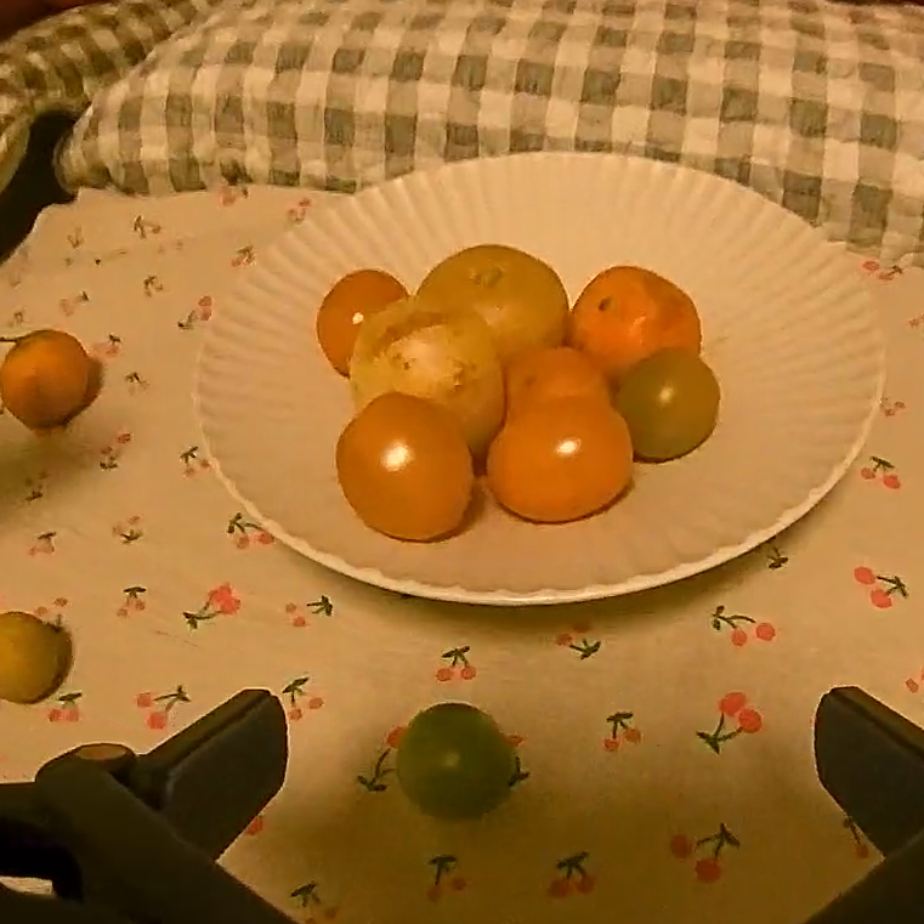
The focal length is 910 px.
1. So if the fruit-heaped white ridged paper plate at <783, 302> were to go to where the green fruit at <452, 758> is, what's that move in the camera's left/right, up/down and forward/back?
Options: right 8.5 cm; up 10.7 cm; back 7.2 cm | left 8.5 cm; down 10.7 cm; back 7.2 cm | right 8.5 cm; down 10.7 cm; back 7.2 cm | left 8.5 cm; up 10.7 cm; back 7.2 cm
left 8.5 cm; down 10.7 cm; back 7.2 cm
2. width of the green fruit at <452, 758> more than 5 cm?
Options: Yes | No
No
